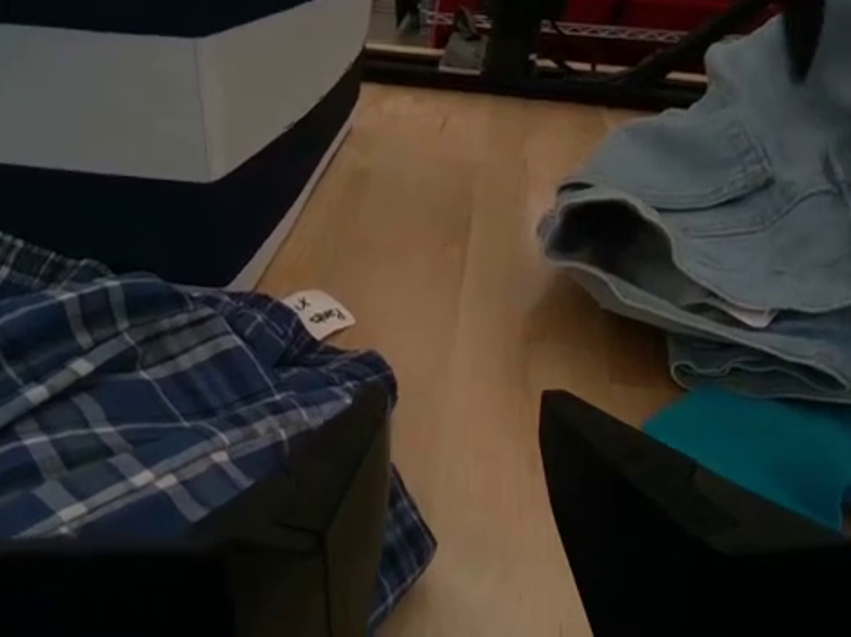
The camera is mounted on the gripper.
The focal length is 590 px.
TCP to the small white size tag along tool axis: 22.3 cm
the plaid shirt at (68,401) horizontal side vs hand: left
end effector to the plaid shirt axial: 5.4 cm
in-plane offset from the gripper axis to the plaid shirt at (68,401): 11.1 cm to the left / 2.6 cm down
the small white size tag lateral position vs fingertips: 6.4 cm to the left
